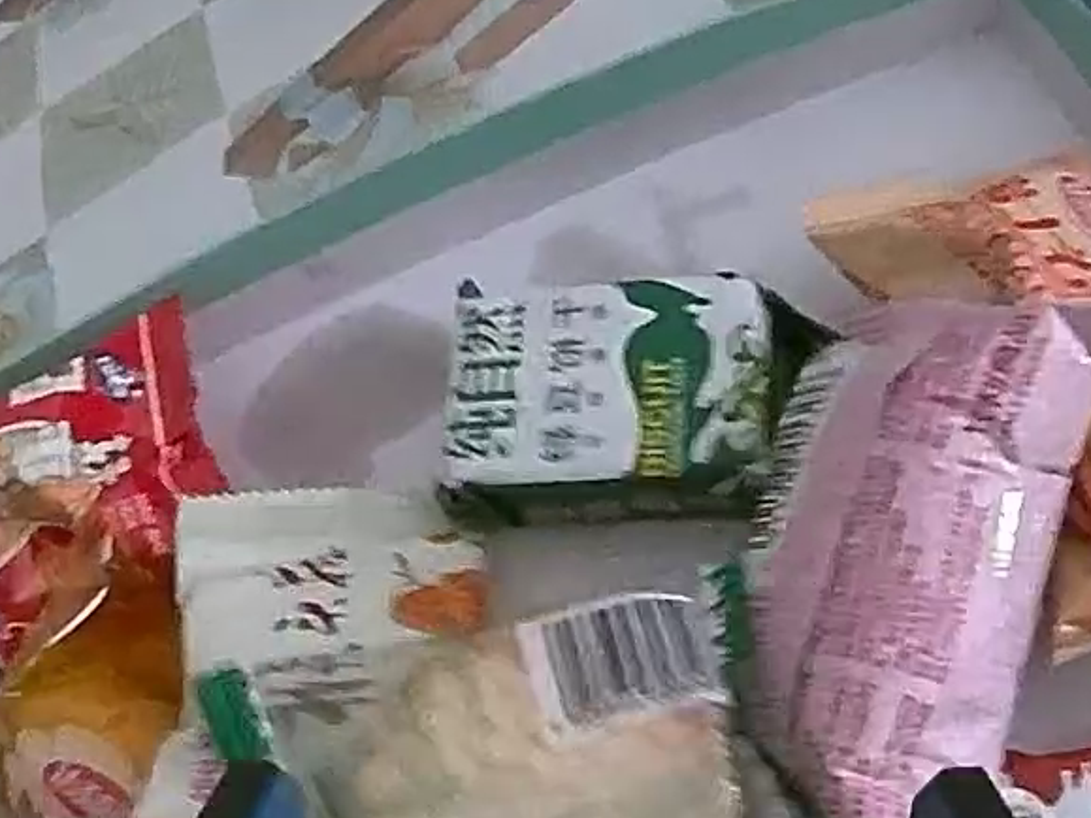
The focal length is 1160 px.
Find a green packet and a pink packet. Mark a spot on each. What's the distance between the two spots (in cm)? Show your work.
Green packet: pixel (634, 400), depth ≈ 20.4 cm
Pink packet: pixel (926, 581), depth ≈ 14.8 cm
Difference in the image plane ≈ 4.6 cm
Depth difference = 20.4 - 14.8 = 5.6 cm
Distance = √(difference in the image plane² + depth difference²) = √(4.6² + 5.6²) = 7.2 cm
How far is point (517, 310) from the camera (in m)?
0.218
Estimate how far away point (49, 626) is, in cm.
22.0
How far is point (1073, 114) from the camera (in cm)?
22.9
